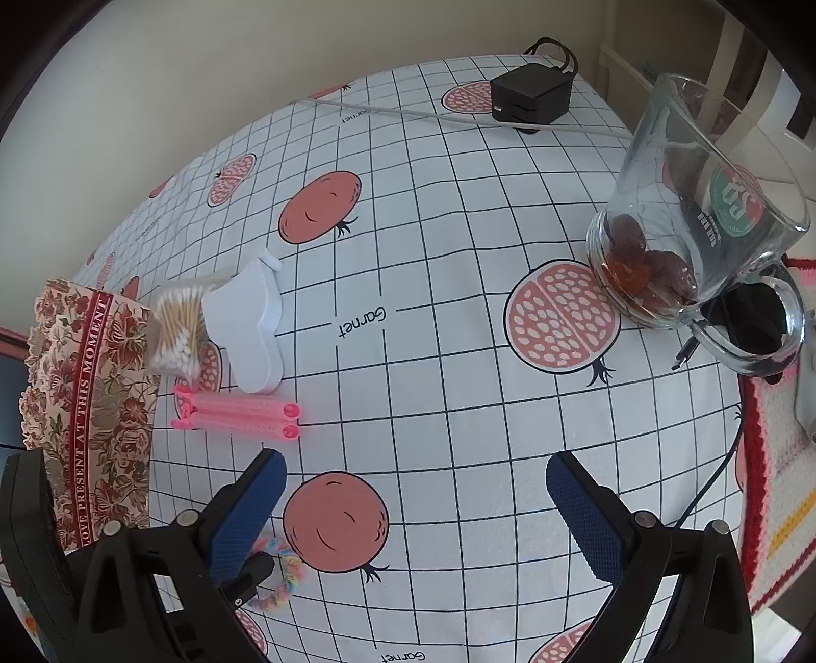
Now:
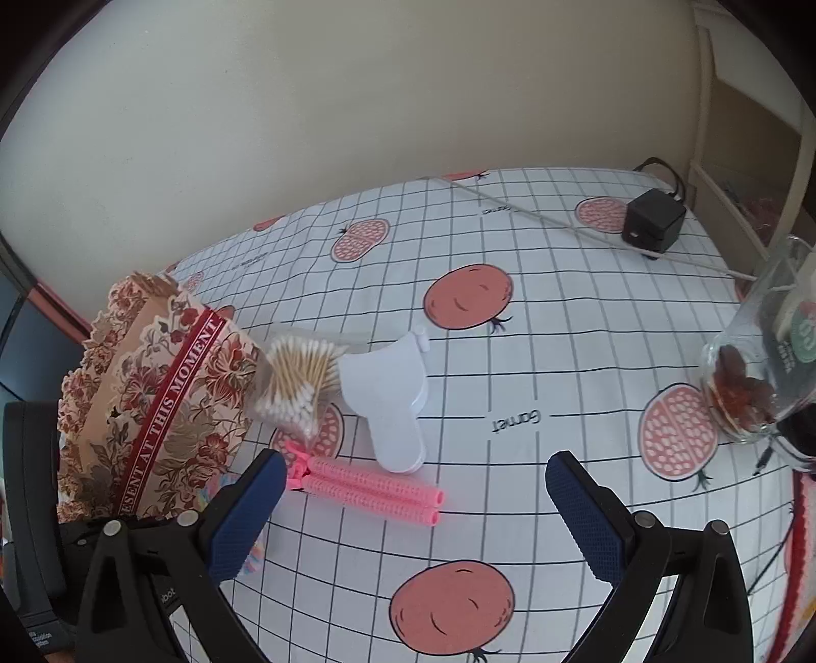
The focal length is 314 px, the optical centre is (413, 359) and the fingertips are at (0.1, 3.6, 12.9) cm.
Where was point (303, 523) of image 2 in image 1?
[207, 458]
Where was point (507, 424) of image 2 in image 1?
[353, 326]
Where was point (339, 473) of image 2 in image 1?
[212, 404]
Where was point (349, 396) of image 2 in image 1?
[210, 330]
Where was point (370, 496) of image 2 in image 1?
[239, 421]
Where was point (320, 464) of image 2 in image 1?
[201, 400]
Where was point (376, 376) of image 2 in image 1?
[228, 307]
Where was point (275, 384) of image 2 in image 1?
[162, 338]
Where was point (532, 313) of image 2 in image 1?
[378, 208]
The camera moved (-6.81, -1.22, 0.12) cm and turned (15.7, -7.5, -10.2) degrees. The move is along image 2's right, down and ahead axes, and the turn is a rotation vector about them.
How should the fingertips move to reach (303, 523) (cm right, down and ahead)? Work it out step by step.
Same point in image 1: (207, 458)
Lens distortion: too large to triangulate
Estimated depth ≈ 18.0 cm
Right of the camera ≈ -7.4 cm
Down from the camera ≈ 11.0 cm
From the fingertips = (right, down, depth) - fingertips = (-7.4, 11.0, 18.0) - (0.1, 3.6, 12.9) = (-7.5, 7.4, 5.1) cm
Between the fingers? no
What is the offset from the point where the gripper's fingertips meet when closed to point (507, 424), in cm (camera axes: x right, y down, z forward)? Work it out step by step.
Same point in image 1: (353, 326)
Lens distortion: small
Without the rotation = (353, 326) rotated by (-15.7, 7.5, 10.2) degrees = (394, 406)
Disparity in x = 394 - 507 = -113 px
Pixels from centre = 394 - 413 = -19 px
Depth = (focal length × move right - pixels from centre × move ahead) / disparity = (314 × (-6.81) - (-19) × 0.12) / (-113) = (-2138.34 - (-2.28)) / (-113) = -2136.06 / (-113) = 18.9 cm
Right of the camera ≈ 6.0 cm
Down from the camera ≈ 4.1 cm
From the fingertips = (right, down, depth) - fingertips = (6.0, 4.1, 18.9) - (0.1, 3.6, 12.9) = (5.9, 0.5, 6.0) cm
Between the fingers? no
